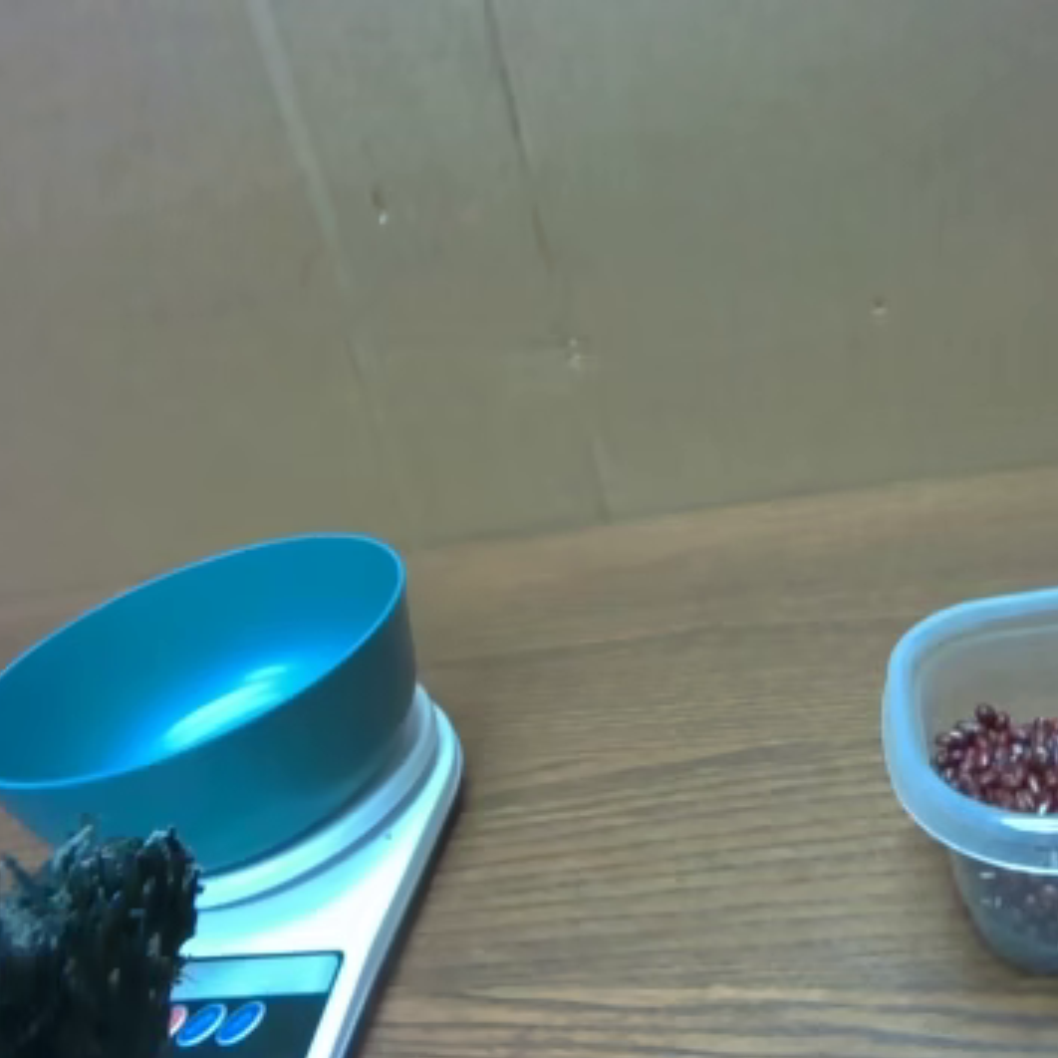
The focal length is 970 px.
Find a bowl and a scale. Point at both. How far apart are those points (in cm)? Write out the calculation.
Bowl: at (288, 632), depth ≈ 44.7 cm
Scale: at (306, 910), depth ≈ 34.1 cm
Offset in the image plane ≈ 9.9 cm
Depth offset = 44.7 − 34.1 = 10.6 cm
Total distance = √(offset in the image plane² + depth offset²) = √(9.9² + 10.6²) = 14.5 cm
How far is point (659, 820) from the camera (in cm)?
38.1
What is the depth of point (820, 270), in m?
0.569
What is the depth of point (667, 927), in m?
0.332
